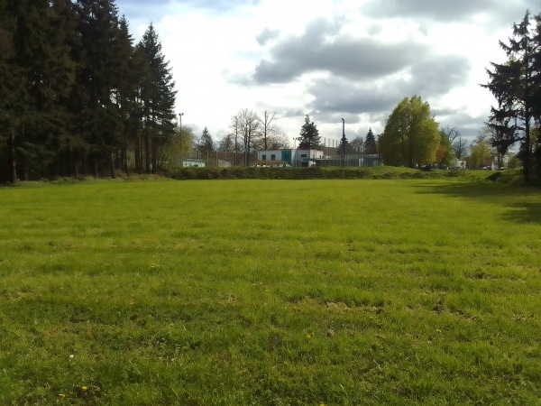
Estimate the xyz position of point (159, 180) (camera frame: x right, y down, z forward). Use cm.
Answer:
(-1308, -259, 5112)

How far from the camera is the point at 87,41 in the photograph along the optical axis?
4397 cm

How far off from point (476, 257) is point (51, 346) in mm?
7723

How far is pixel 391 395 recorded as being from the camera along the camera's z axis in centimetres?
366

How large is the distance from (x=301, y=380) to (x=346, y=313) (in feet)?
5.75

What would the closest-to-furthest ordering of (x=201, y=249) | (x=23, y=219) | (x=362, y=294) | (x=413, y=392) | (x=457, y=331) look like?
1. (x=413, y=392)
2. (x=457, y=331)
3. (x=362, y=294)
4. (x=201, y=249)
5. (x=23, y=219)

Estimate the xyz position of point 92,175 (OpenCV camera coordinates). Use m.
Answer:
(-19.48, -3.01, 47.62)

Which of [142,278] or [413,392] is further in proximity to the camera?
[142,278]

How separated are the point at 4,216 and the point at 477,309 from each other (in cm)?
1541

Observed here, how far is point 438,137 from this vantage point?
70000 millimetres

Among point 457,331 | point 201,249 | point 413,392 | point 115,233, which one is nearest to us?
point 413,392

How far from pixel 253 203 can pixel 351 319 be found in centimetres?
1459

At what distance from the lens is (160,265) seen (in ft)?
26.5

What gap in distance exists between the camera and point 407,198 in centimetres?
2244

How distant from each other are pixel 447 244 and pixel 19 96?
35634 mm

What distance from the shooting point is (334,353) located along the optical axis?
4.41 metres

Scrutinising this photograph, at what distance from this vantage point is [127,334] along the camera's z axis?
4.94 metres

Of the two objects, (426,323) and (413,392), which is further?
(426,323)

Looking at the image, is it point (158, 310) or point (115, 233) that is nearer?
point (158, 310)

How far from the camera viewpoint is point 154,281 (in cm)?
695

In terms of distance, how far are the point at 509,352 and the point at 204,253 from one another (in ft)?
19.9

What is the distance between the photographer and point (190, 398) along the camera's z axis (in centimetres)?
370

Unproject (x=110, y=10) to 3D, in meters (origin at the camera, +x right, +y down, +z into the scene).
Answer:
(-16.79, -20.20, 45.69)
